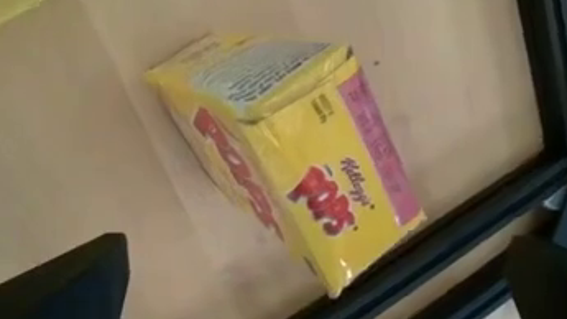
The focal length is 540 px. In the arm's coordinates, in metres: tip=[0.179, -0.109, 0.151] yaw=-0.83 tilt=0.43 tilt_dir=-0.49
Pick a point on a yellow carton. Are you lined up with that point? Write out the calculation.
Yellow carton: pixel (293, 157)
Where the gripper would land: (156, 136)
Offset right in the image: about 0.014 m
Offset up in the image: about 0.011 m, after correcting for the viewing angle (in raw pixels, the point is below the landing spot)
Image right, in the arm's axes = (cos(yaw), sin(yaw)) = (cos(-0.83), sin(-0.83)) = (0.675, -0.738)
Image up, in the arm's axes = (-sin(yaw), cos(yaw)) = (0.738, 0.675)
Move = offset right * image right + offset up * image up = 0.014 * (0.675, -0.738) + 0.011 * (0.738, 0.675) = (0.018, -0.003) m
Target = tip + move = (0.179, -0.109) + (0.018, -0.003) = (0.197, -0.112) m
Length of the move = sqrt(0.018^2 + (-0.003)^2) = 0.018 m
Lined up (within 0.02 m)? 0.018 < 0.02, so yes
